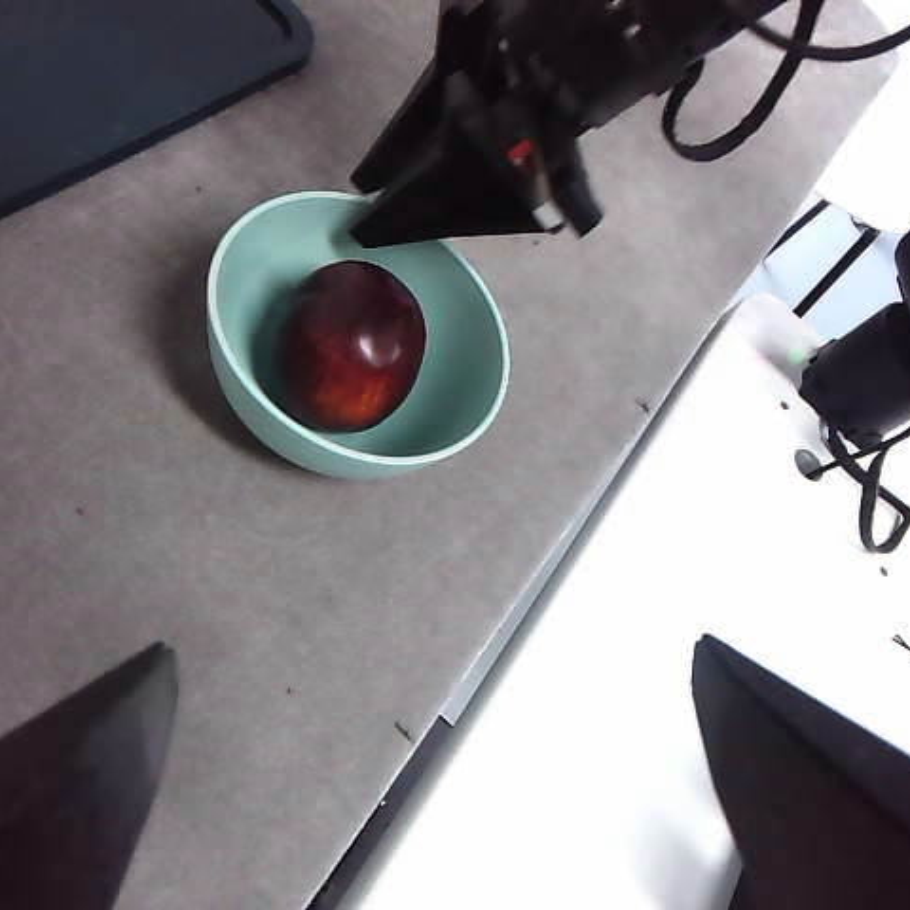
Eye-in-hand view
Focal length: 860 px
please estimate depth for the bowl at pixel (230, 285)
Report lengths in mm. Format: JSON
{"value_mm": 334}
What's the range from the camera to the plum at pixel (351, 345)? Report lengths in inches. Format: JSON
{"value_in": 12.4}
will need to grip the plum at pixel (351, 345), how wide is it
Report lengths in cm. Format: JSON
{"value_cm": 5.2}
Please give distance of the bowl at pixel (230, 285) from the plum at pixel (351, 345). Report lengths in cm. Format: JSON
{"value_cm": 5.8}
